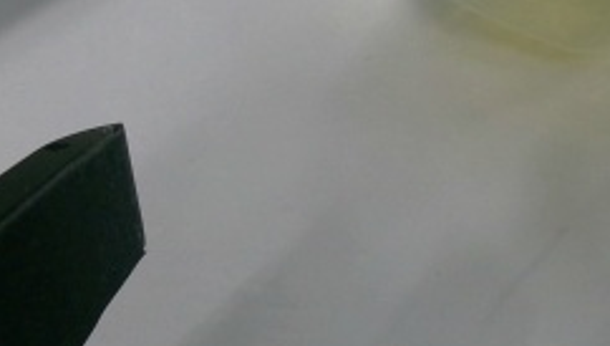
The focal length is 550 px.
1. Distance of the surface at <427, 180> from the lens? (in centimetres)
13.6 centimetres
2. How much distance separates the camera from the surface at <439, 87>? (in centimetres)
15.0 centimetres
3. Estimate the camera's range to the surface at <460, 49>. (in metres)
0.155 metres
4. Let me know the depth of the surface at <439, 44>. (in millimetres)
157 millimetres
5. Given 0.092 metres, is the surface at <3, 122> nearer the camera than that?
no
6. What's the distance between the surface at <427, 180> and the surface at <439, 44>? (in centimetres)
4.5 centimetres
